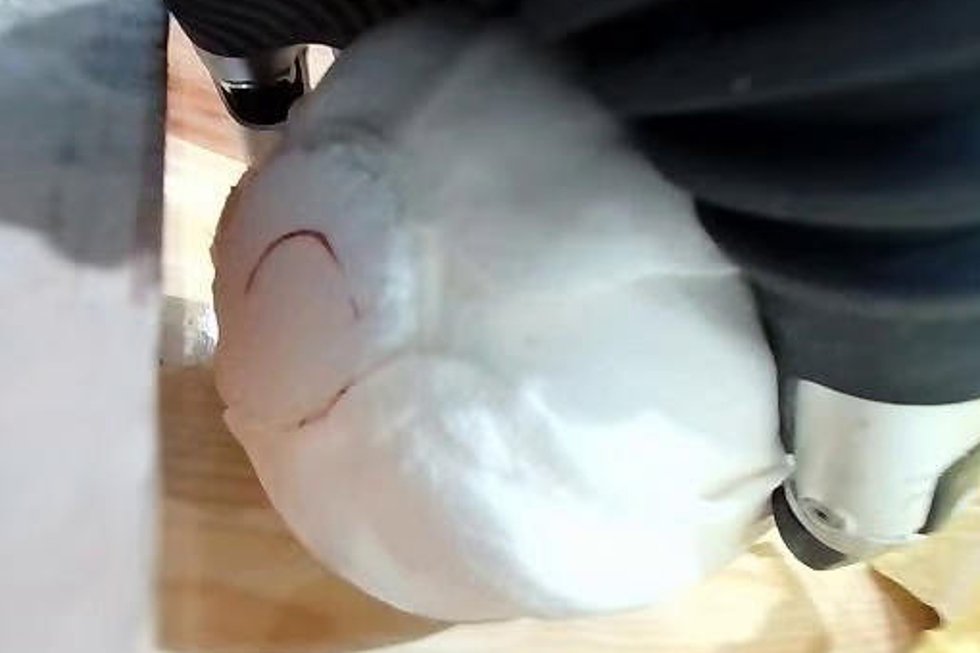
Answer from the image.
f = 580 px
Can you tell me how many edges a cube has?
12 edges
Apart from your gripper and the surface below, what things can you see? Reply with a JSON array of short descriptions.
["rounded white object", "blurry pale grey object", "pale yellow item"]
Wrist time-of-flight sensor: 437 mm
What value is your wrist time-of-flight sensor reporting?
437 mm
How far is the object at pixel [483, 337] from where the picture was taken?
6.8 centimetres.
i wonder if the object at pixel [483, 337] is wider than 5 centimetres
Yes.
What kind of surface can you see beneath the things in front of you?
They are on a light brown surface that looks like wood.
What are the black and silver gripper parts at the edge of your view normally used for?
Gripping and picking things up
